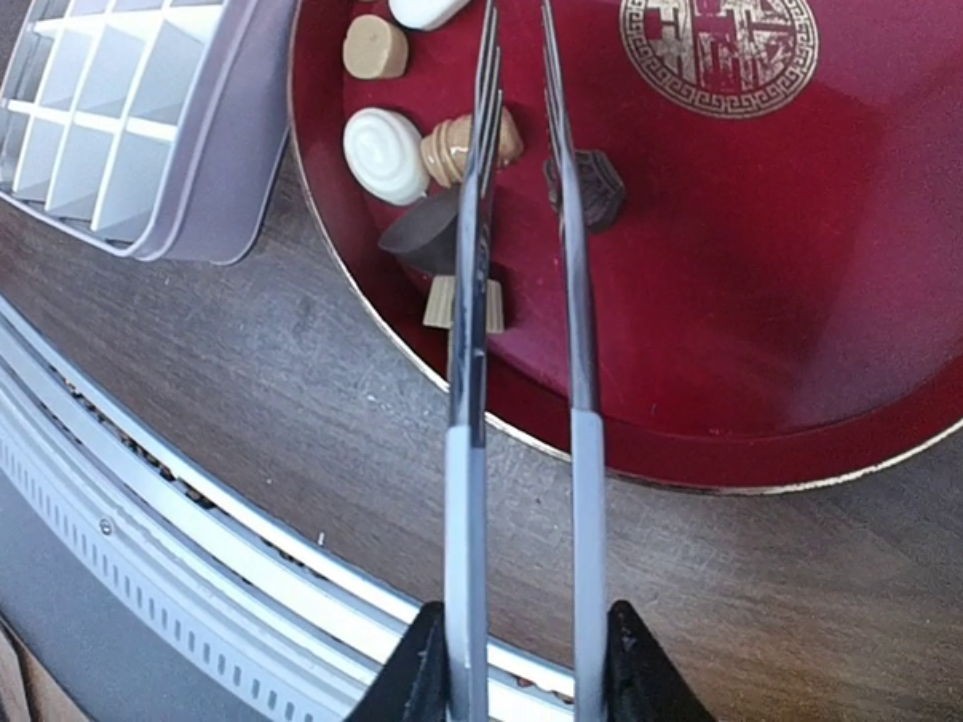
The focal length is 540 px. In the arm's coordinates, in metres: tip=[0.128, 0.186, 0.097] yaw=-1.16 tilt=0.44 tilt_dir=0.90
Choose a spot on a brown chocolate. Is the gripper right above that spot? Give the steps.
Brown chocolate: at (601, 187)
Where the gripper would land: (527, 624)
Offset right in the image ≈ 0.010 m
Offset up in the image ≈ 0.095 m
Image right, in the arm's axes = (cos(yaw), sin(yaw)) = (cos(-1.16), sin(-1.16)) = (0.399, -0.917)
Image up, in the arm's axes = (-sin(yaw), cos(yaw)) = (0.917, 0.399)
Move = offset right × image right + offset up × image up = 0.010 × (0.399, -0.917) + 0.095 × (0.917, 0.399) = (0.091, 0.029) m
New position = tip + move = (0.128, 0.186) + (0.091, 0.029) = (0.219, 0.215) m
Length of the move = √(0.091² + 0.029²) = 0.096 m
Lined up (within 0.02 m)? 0.096 ≥ 0.02, so no
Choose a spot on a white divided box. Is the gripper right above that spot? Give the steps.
White divided box: at (144, 138)
Where the gripper would land: (527, 624)
Offset right in the image ≈ -0.157 m
Offset up in the image ≈ 0.131 m
Image right, in the arm's axes = (cos(yaw), sin(yaw)) = (cos(-1.16), sin(-1.16)) = (0.399, -0.917)
Image up, in the arm's axes = (-sin(yaw), cos(yaw)) = (0.917, 0.399)
Move = offset right × image right + offset up × image up = -0.157 × (0.399, -0.917) + 0.131 × (0.917, 0.399) = (0.057, 0.196) m
New position = tip + move = (0.128, 0.186) + (0.057, 0.196) = (0.185, 0.382) m
Length of the move = √(0.057² + 0.196²) = 0.204 m
Lined up (within 0.02 m)? 0.204 ≥ 0.02, so no
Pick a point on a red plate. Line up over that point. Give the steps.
Red plate: at (804, 115)
Where the gripper would land: (527, 624)
Offset right in the image ≈ 0.080 m
Offset up in the image ≈ 0.122 m
Image right, in the arm's axes = (cos(yaw), sin(yaw)) = (cos(-1.16), sin(-1.16)) = (0.399, -0.917)
Image up, in the arm's axes = (-sin(yaw), cos(yaw)) = (0.917, 0.399)
Move = offset right × image right + offset up × image up = 0.080 × (0.399, -0.917) + 0.122 × (0.917, 0.399) = (0.144, -0.025) m
New position = tip + move = (0.128, 0.186) + (0.144, -0.025) = (0.272, 0.161) m
Length of the move = √(0.144² + (-0.025)²) = 0.146 m
Lined up already (within 0.02 m)? 0.146 ≥ 0.02, so no
